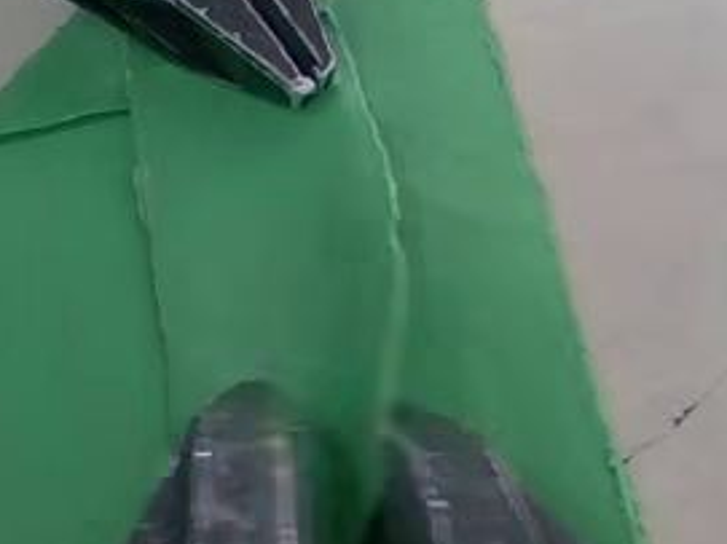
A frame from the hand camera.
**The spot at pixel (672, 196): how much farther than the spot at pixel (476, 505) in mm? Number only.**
41

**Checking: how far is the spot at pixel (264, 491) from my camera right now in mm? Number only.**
76

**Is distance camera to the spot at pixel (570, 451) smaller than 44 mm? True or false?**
false

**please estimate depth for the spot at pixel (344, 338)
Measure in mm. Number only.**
110

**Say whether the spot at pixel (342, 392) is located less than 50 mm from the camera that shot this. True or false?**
false

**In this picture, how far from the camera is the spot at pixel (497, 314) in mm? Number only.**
112

